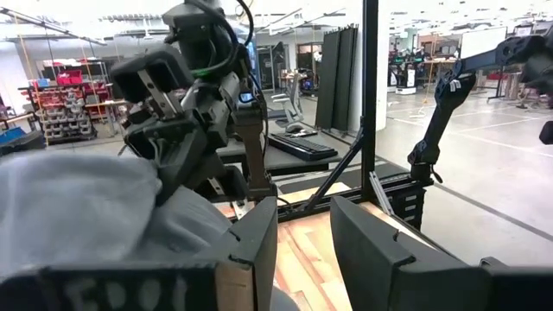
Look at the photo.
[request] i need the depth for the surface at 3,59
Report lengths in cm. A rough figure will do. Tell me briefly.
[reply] The surface at 3,59 is at a depth of 394 cm.
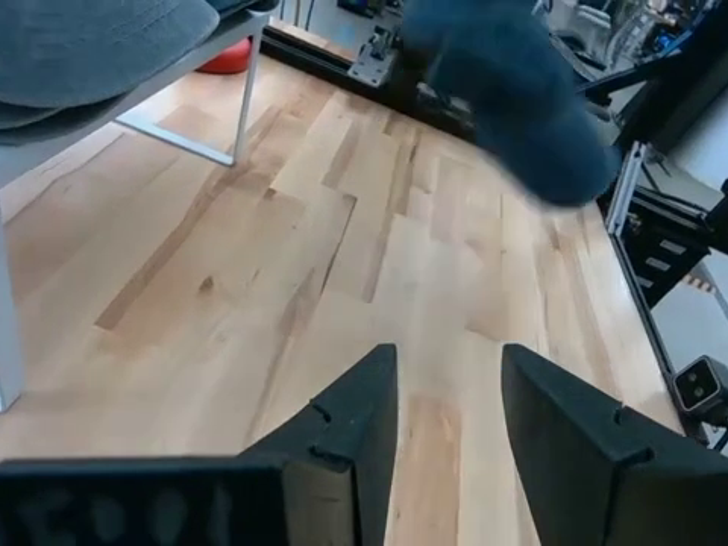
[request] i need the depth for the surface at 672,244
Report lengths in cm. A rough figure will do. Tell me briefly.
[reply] The surface at 672,244 is at a depth of 77 cm.
